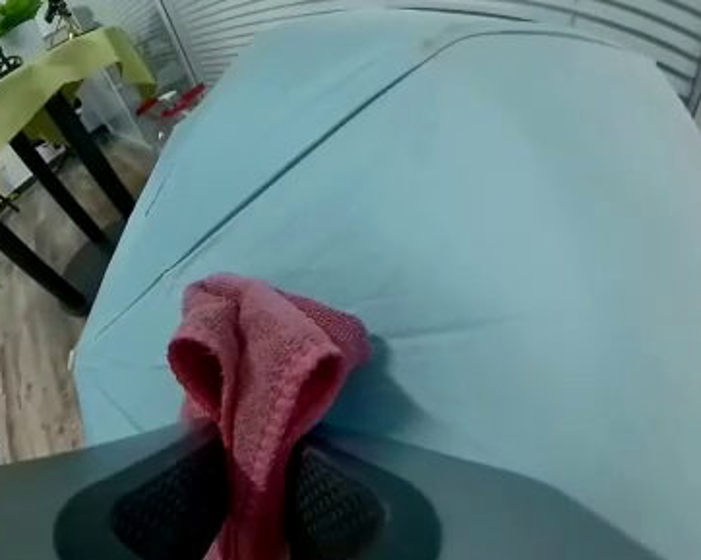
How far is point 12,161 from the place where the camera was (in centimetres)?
142.0

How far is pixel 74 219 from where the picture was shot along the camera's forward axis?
910mm

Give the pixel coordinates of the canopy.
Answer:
(506,214)

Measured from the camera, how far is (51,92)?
30.2 cm

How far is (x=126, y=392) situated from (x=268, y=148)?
0.636 ft

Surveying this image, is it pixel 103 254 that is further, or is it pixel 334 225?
pixel 103 254

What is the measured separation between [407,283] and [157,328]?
157 millimetres

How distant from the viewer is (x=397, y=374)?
10.2cm

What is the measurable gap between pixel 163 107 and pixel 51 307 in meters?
0.99

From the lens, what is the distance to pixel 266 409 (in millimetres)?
79

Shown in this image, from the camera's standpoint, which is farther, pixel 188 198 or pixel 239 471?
pixel 188 198

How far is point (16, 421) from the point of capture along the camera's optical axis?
532 mm

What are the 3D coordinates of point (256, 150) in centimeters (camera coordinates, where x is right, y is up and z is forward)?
(-5.6, 8.4, 17.0)

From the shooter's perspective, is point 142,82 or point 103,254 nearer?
point 142,82

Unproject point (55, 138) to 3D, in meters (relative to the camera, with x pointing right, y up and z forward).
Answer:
(-1.317, 0.678, 0.811)

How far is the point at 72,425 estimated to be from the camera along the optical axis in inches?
22.41

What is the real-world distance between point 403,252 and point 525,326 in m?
0.05

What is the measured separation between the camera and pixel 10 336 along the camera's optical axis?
723 millimetres

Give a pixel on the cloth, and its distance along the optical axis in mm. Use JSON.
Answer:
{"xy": [262, 361], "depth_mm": 84}
